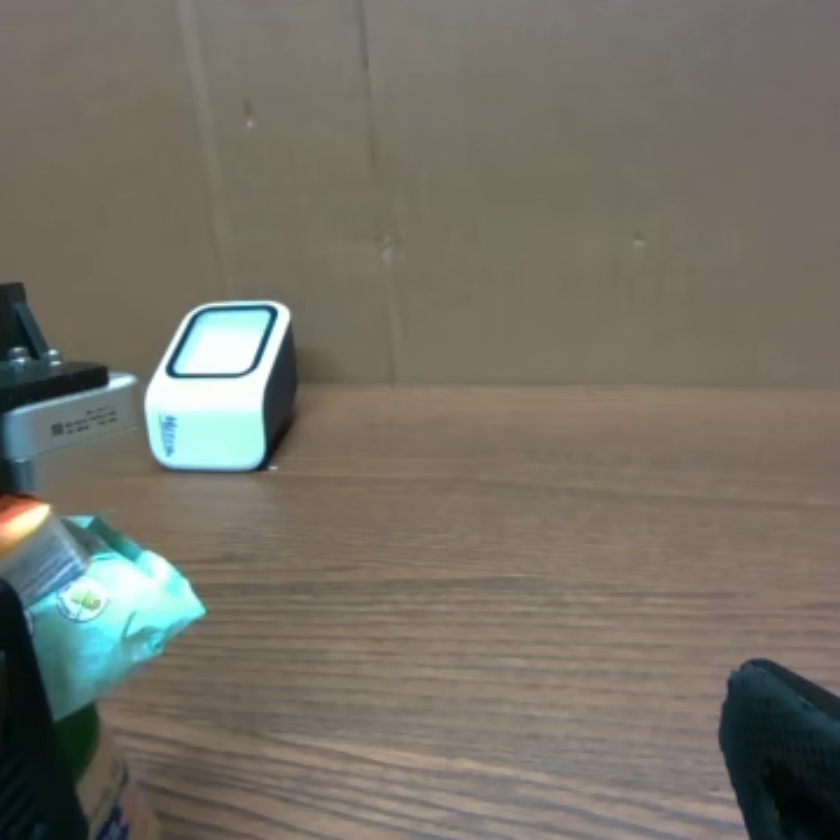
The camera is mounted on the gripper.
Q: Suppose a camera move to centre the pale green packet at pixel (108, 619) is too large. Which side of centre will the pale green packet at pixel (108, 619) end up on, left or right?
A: Right.
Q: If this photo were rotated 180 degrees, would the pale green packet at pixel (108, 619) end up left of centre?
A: No.
